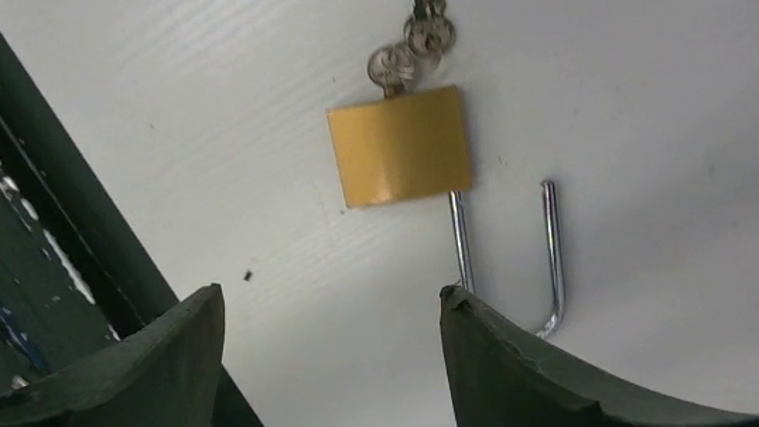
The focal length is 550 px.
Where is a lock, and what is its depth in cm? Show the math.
Location: (400, 147)
Edges: (337, 158), (465, 136)
Apparent span = sqrt((465 - 337)^2 + (158 - 136)^2) = 130 px
Actual span: about 5.6 cm
Depth = focal length * actual span / apparent span = 550 * 5.6 / 130 = 23.7 cm
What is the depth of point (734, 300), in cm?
24.0
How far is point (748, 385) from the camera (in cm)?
24.9
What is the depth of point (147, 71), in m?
0.268
